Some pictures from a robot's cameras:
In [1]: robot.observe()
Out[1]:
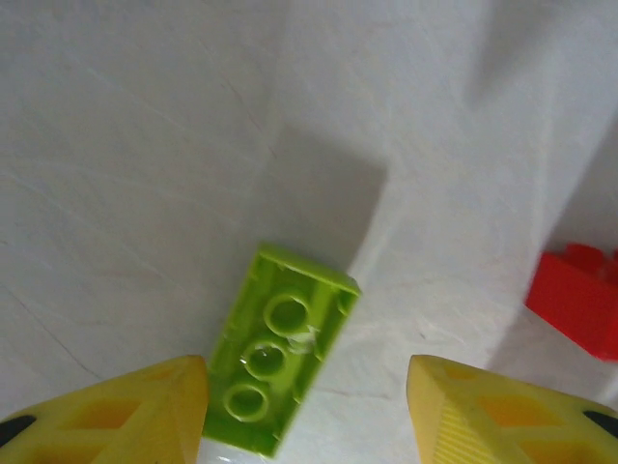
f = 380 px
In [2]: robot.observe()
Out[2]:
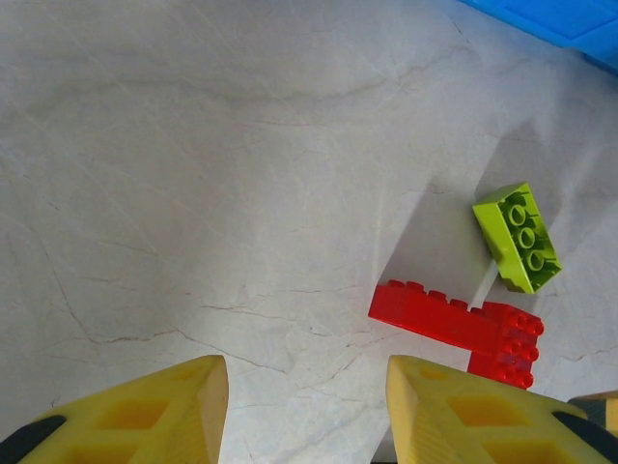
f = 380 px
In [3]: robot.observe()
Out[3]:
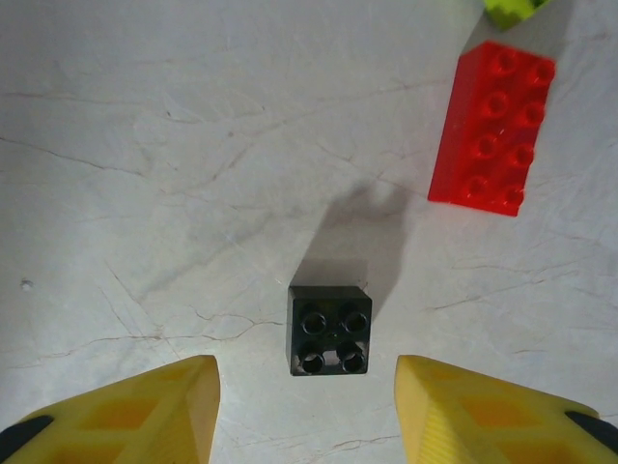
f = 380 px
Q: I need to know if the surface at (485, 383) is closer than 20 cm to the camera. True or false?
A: true
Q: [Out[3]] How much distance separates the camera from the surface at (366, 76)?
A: 15.7 cm
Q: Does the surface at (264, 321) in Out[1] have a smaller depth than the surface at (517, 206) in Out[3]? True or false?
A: true
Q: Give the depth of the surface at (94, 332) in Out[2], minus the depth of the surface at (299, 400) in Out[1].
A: 5.0 cm
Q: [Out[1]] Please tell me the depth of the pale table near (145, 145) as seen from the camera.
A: 10.5 cm
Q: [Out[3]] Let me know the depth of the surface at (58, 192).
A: 14.5 cm
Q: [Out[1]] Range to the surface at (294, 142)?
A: 10.7 cm
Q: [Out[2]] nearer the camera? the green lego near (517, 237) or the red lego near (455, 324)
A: the red lego
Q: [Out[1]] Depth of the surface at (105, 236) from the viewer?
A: 11.2 cm
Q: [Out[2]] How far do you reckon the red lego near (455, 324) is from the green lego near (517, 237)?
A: 7.8 cm
